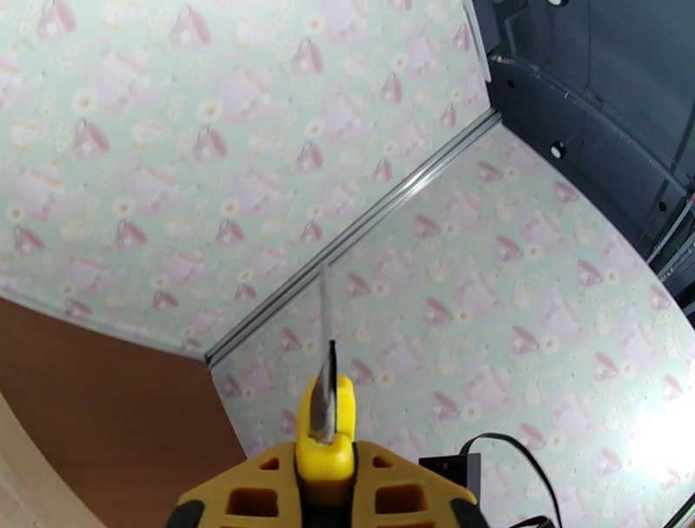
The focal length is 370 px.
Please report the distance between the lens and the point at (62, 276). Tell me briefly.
I'd estimate 19.9 in.

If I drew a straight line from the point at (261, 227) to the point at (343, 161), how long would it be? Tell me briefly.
I'd say 8.0 in.

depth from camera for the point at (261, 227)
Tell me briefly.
Roughly 27.5 in from the viewpoint.

